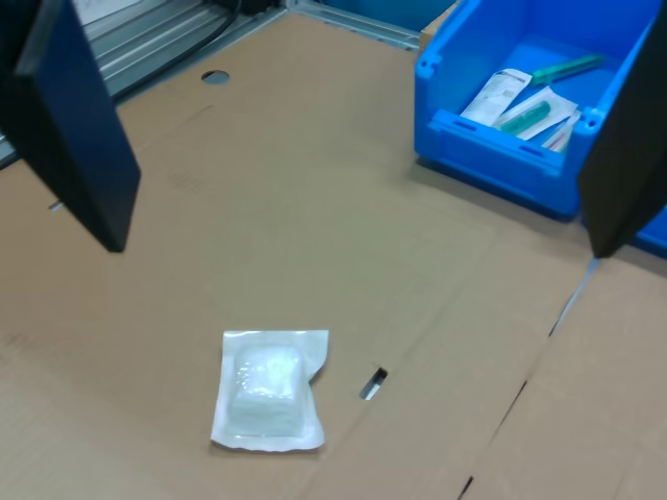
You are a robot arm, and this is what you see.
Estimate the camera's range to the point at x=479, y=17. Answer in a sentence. In this image, the depth of the point at x=479, y=17 is roughly 565 millimetres.
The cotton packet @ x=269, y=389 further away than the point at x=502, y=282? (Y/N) N
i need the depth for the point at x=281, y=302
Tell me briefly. The point at x=281, y=302 is at a depth of 476 millimetres.
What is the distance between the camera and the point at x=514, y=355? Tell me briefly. The point at x=514, y=355 sits 444 millimetres from the camera.
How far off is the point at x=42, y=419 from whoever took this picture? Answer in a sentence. The camera is separated from the point at x=42, y=419 by 405 millimetres.
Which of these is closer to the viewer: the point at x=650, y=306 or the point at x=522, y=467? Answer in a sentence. Between the point at x=650, y=306 and the point at x=522, y=467, the one closer to the camera is the point at x=522, y=467.
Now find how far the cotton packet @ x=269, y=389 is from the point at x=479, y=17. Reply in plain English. Straight-line distance, the point at x=479, y=17 to the cotton packet @ x=269, y=389: 376 millimetres.
